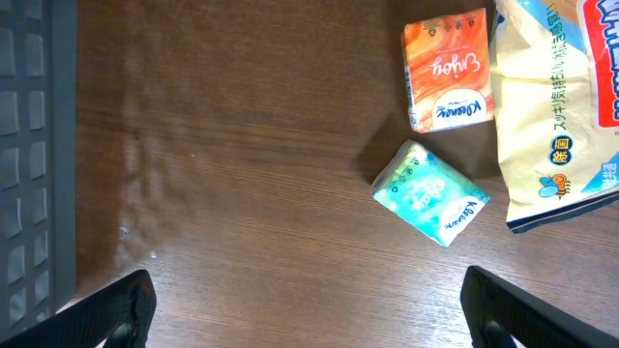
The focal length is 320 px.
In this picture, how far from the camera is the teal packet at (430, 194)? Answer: Close to 23.5 cm.
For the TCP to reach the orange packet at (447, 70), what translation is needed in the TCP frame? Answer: About 9.3 cm to the right, 4.3 cm up and 15.2 cm forward.
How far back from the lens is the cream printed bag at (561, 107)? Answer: It's roughly 21.2 cm from the lens.
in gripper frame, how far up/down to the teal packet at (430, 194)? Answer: For the arm to point straight at the teal packet at (430, 194), its up/down shift in the gripper's own frame is 4.5 cm down.
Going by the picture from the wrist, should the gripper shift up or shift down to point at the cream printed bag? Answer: I'd say up.
